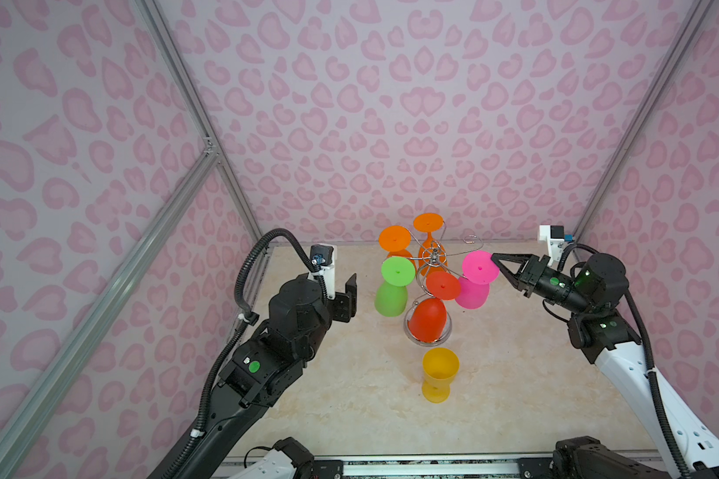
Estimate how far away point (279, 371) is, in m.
0.434
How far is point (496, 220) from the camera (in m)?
1.192
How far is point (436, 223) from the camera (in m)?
0.815
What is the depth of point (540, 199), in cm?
112.6
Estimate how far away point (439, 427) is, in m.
0.825
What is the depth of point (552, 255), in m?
0.619
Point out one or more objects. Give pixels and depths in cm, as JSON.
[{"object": "yellow plastic wine glass", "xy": [441, 365], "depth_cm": 76.8}, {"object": "green plastic wine glass", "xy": [397, 272], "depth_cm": 71.2}]
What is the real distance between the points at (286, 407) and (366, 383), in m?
0.214
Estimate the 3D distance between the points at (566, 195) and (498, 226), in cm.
24.3
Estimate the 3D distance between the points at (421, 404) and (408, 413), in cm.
4.1
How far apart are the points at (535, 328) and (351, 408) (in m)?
0.595
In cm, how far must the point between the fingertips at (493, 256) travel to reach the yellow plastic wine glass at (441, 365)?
28.4
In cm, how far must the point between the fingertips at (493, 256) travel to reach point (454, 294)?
11.3
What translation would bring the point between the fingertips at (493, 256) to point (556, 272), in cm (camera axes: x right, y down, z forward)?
10.4, 3.2, -5.6
